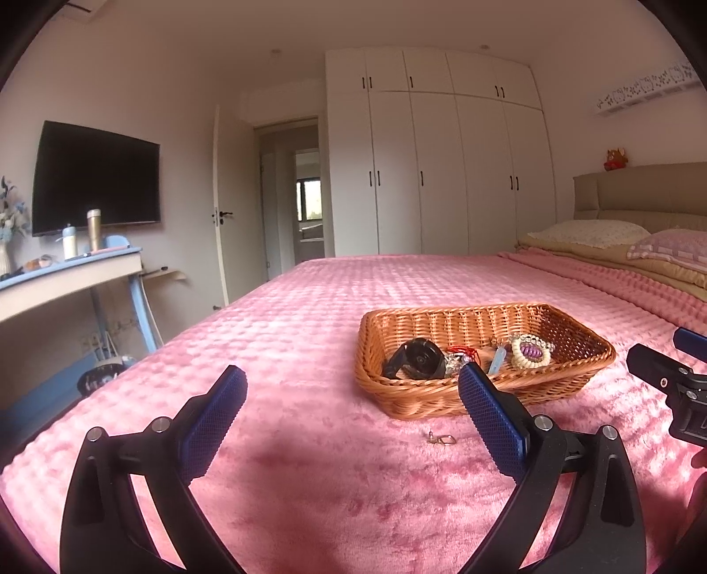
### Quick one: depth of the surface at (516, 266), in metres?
Roughly 1.059 metres

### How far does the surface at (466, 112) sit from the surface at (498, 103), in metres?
Roughly 0.379 metres

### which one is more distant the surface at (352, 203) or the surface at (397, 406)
The surface at (352, 203)

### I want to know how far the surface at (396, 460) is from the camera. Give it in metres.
Roughly 0.188 metres

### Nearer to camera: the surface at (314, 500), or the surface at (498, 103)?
The surface at (314, 500)

